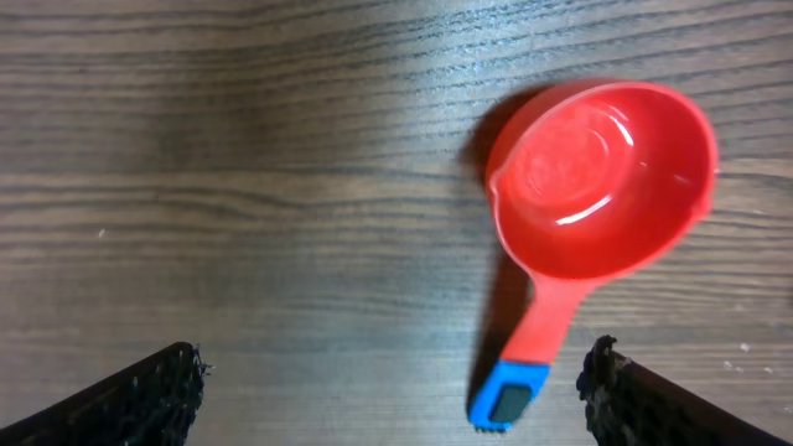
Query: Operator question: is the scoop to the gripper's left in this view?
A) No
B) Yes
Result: A
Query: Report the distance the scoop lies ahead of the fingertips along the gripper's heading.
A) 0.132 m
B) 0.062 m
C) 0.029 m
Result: B
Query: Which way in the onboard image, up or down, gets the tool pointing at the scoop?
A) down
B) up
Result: B
